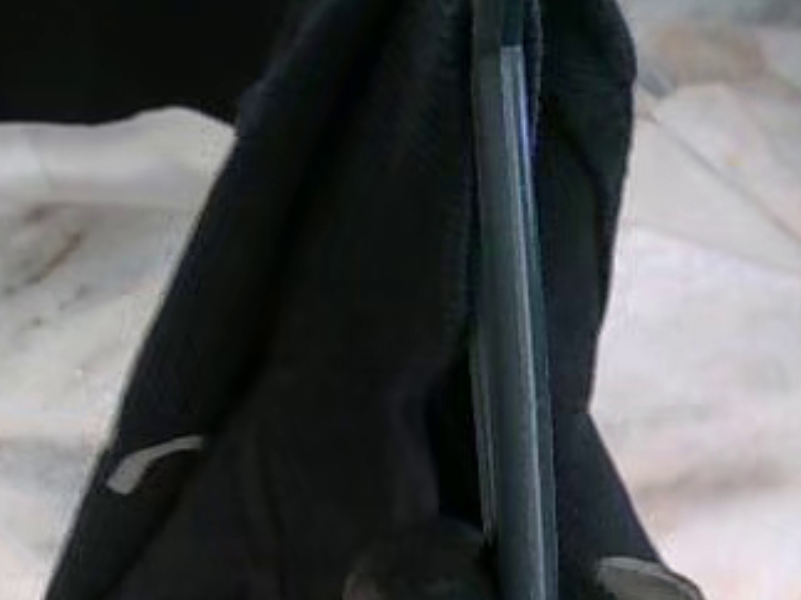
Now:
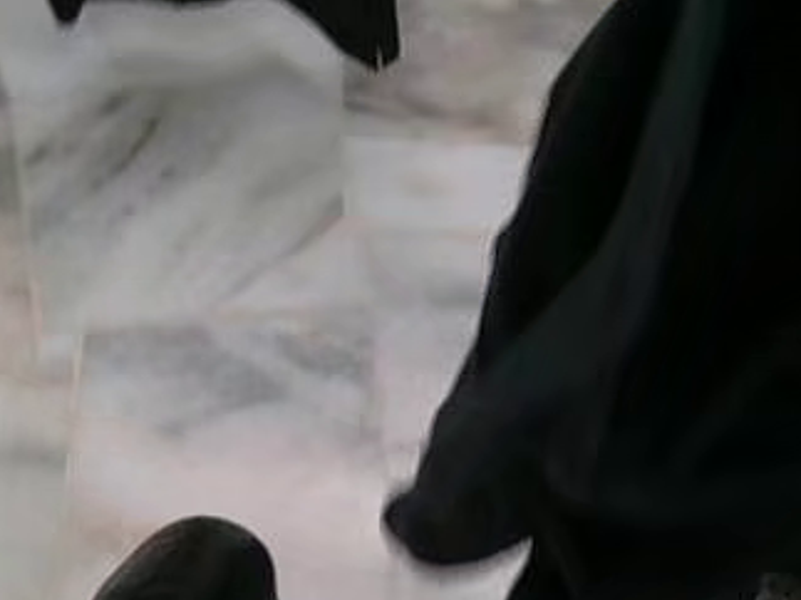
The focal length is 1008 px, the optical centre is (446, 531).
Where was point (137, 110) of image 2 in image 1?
[63, 223]
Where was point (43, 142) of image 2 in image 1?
out of view
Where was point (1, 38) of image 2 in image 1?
out of view
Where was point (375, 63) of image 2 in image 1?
hidden
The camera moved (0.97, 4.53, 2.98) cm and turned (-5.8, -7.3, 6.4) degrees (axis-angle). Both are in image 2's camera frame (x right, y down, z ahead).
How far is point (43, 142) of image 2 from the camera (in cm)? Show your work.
Match in image 1: out of view, so can't triangulate
Depth ≈ 104.3 cm
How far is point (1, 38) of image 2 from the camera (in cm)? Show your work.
Match in image 1: out of view, so can't triangulate
Depth ≈ 111.9 cm
